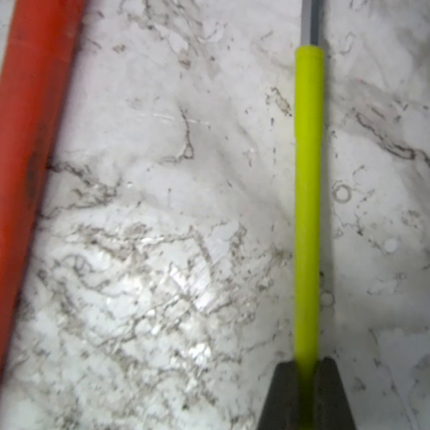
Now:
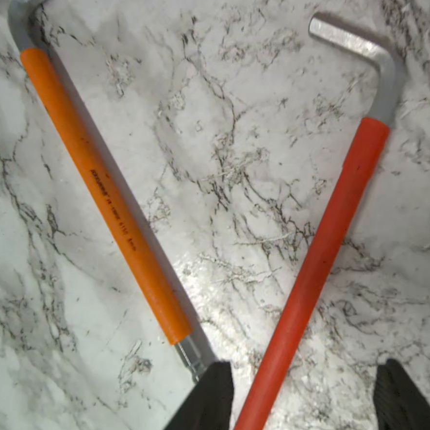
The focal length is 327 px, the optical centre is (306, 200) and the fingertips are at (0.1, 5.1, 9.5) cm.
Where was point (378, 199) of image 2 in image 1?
[99, 93]
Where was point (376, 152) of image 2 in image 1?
[66, 13]
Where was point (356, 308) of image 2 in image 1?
[93, 262]
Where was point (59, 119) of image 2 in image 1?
out of view
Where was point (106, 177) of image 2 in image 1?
out of view
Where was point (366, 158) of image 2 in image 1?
[46, 22]
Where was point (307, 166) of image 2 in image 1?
out of view
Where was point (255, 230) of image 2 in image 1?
out of view
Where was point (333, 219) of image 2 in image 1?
[7, 127]
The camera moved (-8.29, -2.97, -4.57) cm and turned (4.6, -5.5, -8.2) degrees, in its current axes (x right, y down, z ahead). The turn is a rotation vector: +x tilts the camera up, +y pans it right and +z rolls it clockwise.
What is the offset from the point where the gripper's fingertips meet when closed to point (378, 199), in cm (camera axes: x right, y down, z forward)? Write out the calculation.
In image 1: (99, 93)
Lens distortion: small
Without the rotation = (99, 93) rotated by (-4.6, 5.5, 8.2) degrees = (159, 102)
Shift in x = 159 - 378 = -219 px
Pixels from centre = 159 - 306 = -147 px
Depth = (focal length * move right - pixels from centre * move ahead) / shift = (327 * (-8.29) - (-147) * (-4.57)) / (-219) = (-2710.83 - 671.79) / (-219) = -3382.62 / (-219) = 15.4 cm
Right of the camera = (x - centre x) * depth / focal length = (378 - 306) * 15.4 / 327 = 3.4 cm
Down from the camera = (y - centre y) * depth / focal length = (199 - 200) * 15.4 / 327 = 0.0 cm
Offset = (right, down, depth) - fingertips = (3.4, 0.0, 15.4) - (0.1, 5.1, 9.5) = (3.3, -5.1, 5.9) cm
If I closed now, would that point be between the fingertips? no
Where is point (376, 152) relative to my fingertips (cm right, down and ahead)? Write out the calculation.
In image 1: (66, 13)
Lens distortion: small
Without the rotation = (66, 13) rotated by (-4.6, 5.5, 8.2) degrees = (144, 29)
Shift in x = 144 - 376 = -232 px
Pixels from centre = 144 - 306 = -162 px
Depth = (focal length * move right - pixels from centre * move ahead) / shift = (327 * (-8.29) - (-162) * (-4.57)) / (-232) = (-2710.83 - 740.34) / (-232) = -3451.17 / (-232) = 14.9 cm
Right of the camera ≈ 3.2 cm
Down from the camera ≈ -2.0 cm
Offset = (right, down, depth) - fingertips = (3.2, -2.0, 14.9) - (0.1, 5.1, 9.5) = (3.1, -7.1, 5.4) cm
If I closed now, would that point be between the fingertips? no
